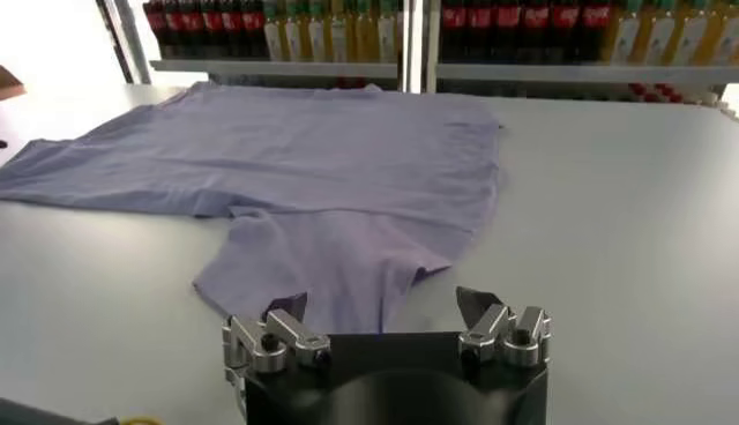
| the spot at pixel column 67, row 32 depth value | 206.4 cm |
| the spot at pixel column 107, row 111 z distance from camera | 64.3 cm |
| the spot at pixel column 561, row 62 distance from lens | 102.7 cm |
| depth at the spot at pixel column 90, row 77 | 218.8 cm |
